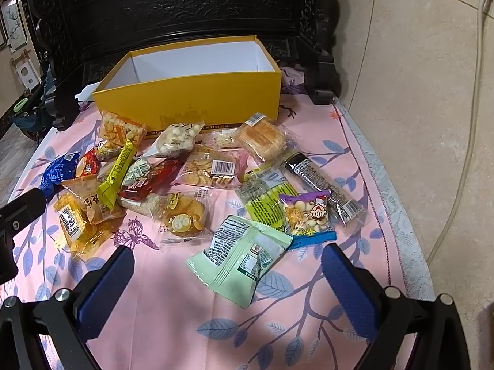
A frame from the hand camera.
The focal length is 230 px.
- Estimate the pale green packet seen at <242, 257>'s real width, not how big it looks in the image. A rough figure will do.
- Around 7 cm
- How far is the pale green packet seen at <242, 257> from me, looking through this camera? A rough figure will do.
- Around 23 cm
